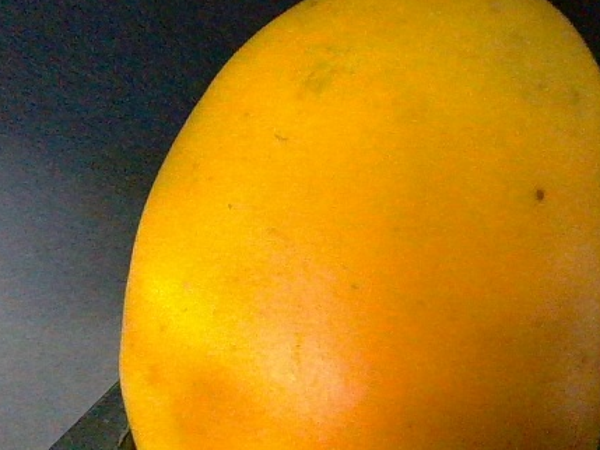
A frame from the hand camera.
Q: Between point (571, 337) and point (49, 358), what's the distance (cm)? Number only.
A: 10.0
Q: For this image, determine the depth of the mango near (389, 284). Measure in cm. Number only.
A: 5.9
Q: Taking point (448, 206) as the reference, how far behind it is point (60, 345) in depth (cm)? Number only.
A: 5.6
Q: How far is point (235, 189) to the mango near (389, 284) (cm)? Number only.
A: 2.1
